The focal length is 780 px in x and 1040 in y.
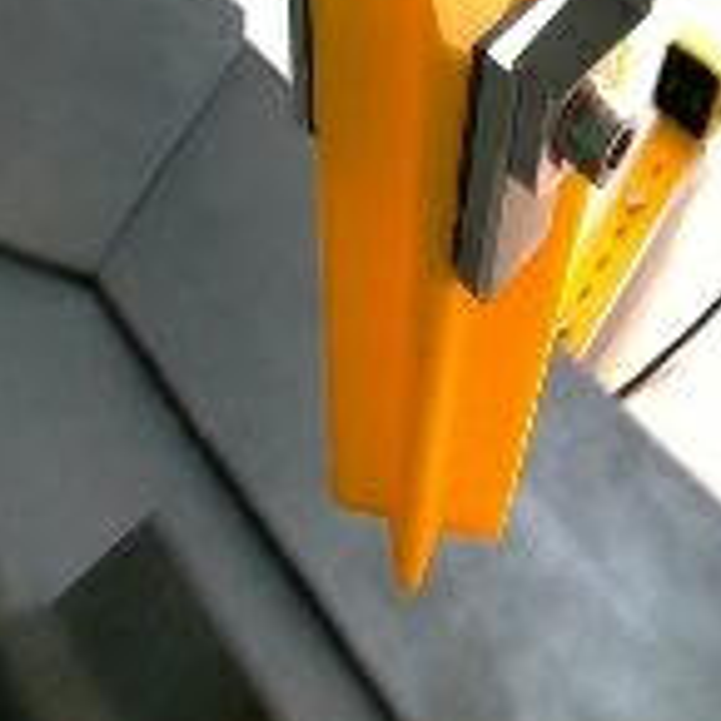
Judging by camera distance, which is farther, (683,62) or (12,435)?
(683,62)

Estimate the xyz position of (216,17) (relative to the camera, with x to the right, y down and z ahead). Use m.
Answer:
(-0.112, -0.200, 0.598)

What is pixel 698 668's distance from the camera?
0.38 metres

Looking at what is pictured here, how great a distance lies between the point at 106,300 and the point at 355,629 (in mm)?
224

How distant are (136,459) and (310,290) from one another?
148mm

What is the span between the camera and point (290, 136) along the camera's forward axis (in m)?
0.56

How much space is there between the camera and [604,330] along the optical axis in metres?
0.57

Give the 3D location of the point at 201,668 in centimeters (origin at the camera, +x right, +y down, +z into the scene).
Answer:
(-5.1, 7.4, 25.1)

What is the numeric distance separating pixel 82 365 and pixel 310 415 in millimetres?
124

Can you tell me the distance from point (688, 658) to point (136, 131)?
0.41 metres

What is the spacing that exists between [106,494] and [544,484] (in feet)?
0.74

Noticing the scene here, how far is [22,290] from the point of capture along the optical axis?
1.398ft

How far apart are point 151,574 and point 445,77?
0.617 ft

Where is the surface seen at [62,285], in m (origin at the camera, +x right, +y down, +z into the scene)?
(-0.179, -0.034, 0.466)

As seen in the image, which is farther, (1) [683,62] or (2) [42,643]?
(1) [683,62]

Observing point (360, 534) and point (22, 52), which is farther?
point (22, 52)

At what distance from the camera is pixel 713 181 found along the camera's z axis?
0.56 metres

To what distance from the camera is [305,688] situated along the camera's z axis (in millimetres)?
342

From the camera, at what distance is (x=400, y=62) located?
0.417 ft

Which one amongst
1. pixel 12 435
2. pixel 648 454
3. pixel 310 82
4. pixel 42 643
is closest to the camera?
pixel 310 82

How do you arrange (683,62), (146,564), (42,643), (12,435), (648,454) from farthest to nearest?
(683,62)
(648,454)
(12,435)
(146,564)
(42,643)

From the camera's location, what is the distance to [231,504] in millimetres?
413

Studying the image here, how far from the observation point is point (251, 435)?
42.9 cm
